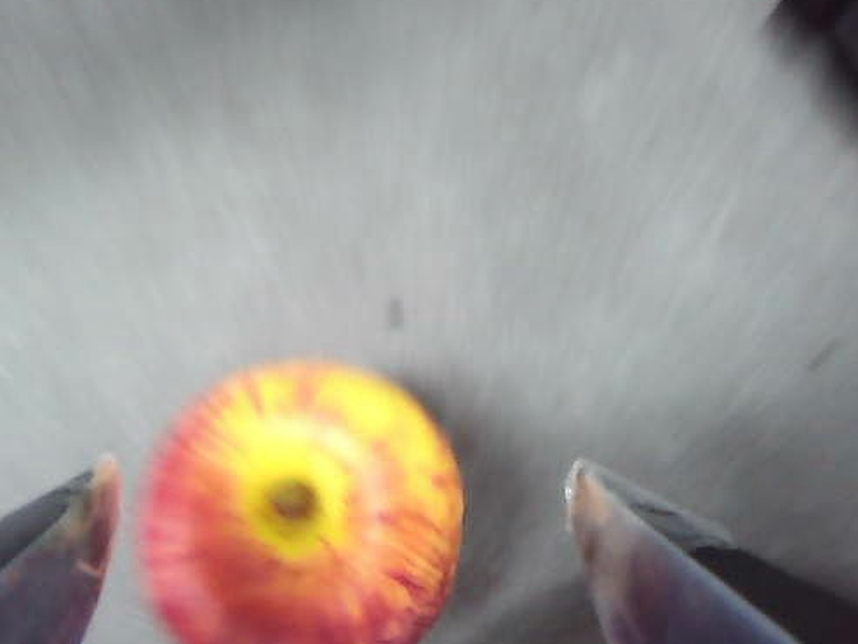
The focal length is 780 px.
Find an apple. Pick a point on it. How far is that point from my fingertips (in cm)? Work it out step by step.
Where the fingertips would meet: at (347, 485), depth ≈ 13.4 cm
Apple: at (301, 505), depth ≈ 15.5 cm
Ahead = object depth − fingertip depth = 15.5 − 13.4 = 2.1 cm
Right of the fingertips ≈ -0.9 cm
Down from the fingertips ≈ 0.8 cm
Distance = √(ahead² + right² + down²) = √(2.1² + (-0.9)² + 0.8²) = 2.4 cm
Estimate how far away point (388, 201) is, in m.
0.24
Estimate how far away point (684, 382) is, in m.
0.22
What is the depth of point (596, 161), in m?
0.24
